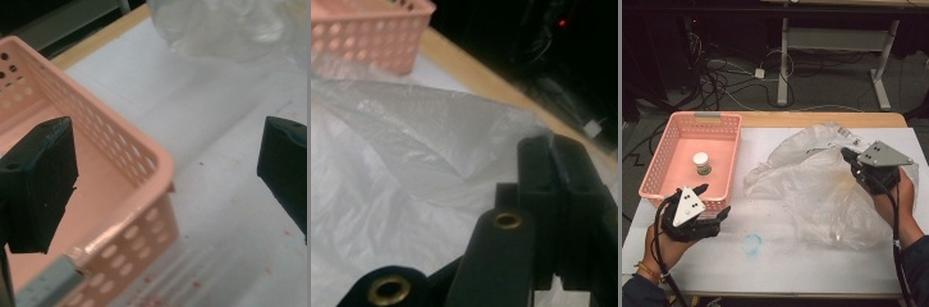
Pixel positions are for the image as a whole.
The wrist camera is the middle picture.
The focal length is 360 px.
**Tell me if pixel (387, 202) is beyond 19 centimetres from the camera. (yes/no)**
yes

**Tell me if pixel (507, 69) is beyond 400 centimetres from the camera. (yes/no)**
no

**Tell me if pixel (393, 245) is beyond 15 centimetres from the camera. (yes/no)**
yes

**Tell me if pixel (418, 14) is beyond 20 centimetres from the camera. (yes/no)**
yes

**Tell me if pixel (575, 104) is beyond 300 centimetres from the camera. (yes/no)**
no

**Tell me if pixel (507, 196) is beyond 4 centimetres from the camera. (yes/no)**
yes

